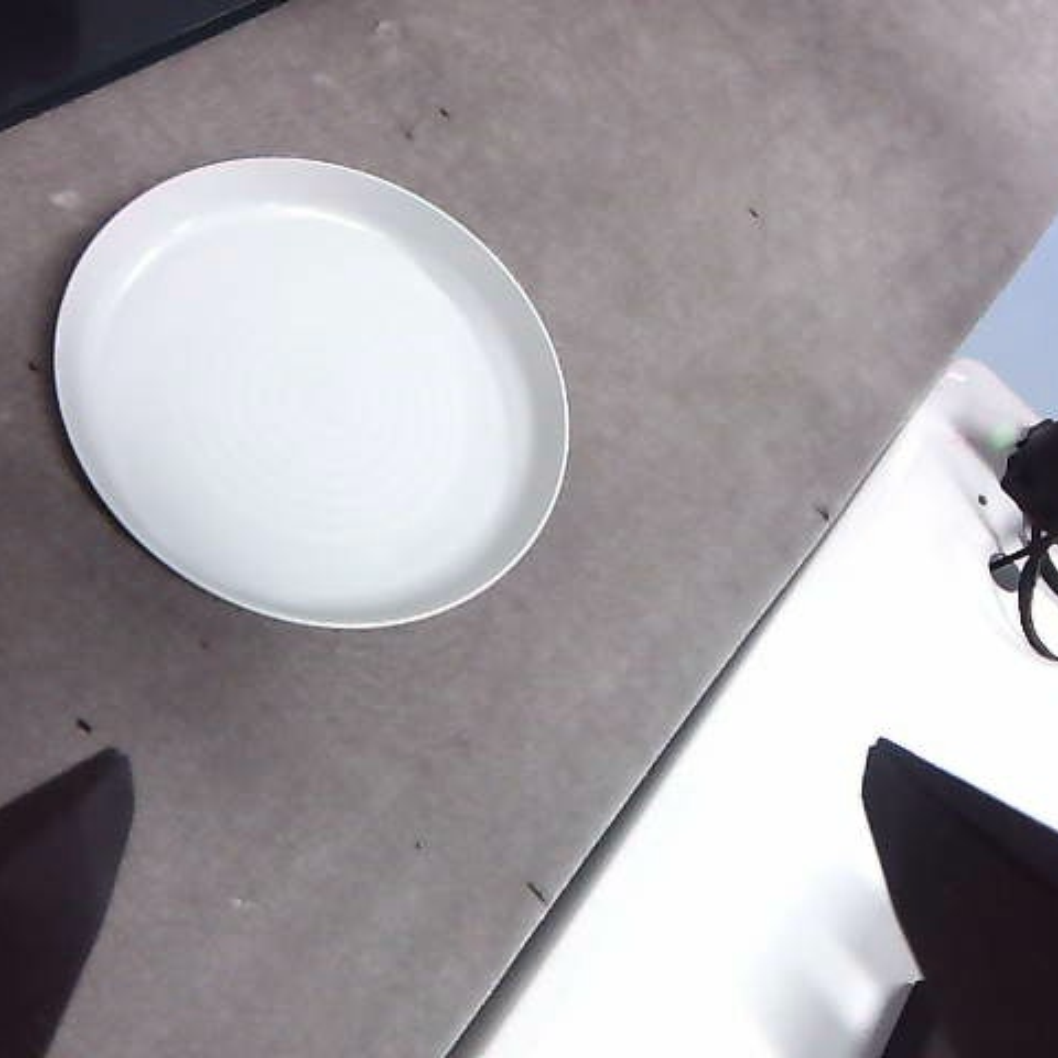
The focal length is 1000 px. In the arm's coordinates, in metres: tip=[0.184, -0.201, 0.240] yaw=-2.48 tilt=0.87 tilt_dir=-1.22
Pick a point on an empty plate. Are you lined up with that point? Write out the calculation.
Empty plate: at (309, 386)
Spot straight below the gripper: (263, 922)
Gap right in the image ≈ -0.003 m
Gap up in the image ≈ 0.186 m
Image right, in the arm's axes = (cos(yaw), sin(yaw)) = (cos(-2.48), sin(-2.48)) = (-0.789, -0.614)
Image up, in the arm's axes = (-sin(yaw), cos(yaw)) = (0.614, -0.789)
Move = gap right × image right + gap up × image up = -0.003 × (-0.789, -0.614) + 0.186 × (0.614, -0.789) = (0.117, -0.145) m
New position = tip + move = (0.184, -0.201) + (0.117, -0.145) = (0.301, -0.346) m
Distance to move = √(0.117² + (-0.145)²) = 0.186 m
Lined up (within 0.02 m)? 0.186 ≥ 0.02, so no
